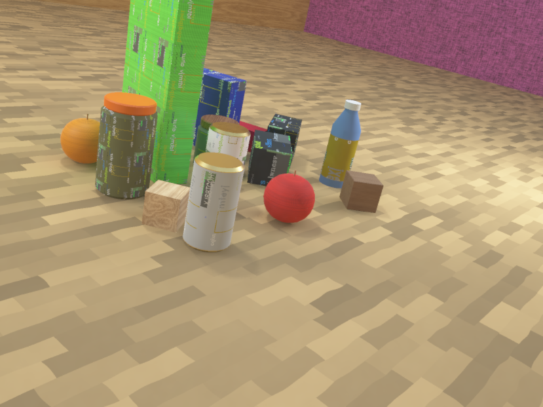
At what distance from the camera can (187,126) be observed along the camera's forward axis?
880 mm

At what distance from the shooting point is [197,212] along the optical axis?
696 millimetres

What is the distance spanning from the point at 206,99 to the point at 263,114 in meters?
0.451

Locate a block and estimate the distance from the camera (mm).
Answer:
[361, 191], 955 mm

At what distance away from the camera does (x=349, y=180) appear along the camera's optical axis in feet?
3.189

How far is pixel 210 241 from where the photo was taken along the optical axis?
27.89 inches

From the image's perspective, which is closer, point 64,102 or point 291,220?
point 291,220

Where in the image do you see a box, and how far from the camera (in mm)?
[269, 157], 971 mm

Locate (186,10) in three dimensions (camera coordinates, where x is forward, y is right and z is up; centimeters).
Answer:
(79.6, -12.6, 28.7)

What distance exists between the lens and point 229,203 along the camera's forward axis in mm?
695

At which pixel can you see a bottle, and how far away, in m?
(341,146), 1.028 m

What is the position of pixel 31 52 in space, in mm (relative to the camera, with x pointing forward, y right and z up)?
(1666, -746, 470)

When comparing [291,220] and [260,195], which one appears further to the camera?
[260,195]

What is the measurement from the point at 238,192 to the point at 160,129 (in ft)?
0.770

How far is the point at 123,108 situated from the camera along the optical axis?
2.495 ft

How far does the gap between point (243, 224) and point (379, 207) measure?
1.012 ft

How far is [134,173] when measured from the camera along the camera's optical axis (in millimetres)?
802

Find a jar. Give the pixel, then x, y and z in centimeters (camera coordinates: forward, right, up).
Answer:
(125, 145), at (77.9, -21.2, 8.4)

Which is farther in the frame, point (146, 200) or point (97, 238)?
point (146, 200)

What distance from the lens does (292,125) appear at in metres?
1.134

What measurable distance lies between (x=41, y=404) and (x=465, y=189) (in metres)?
1.035
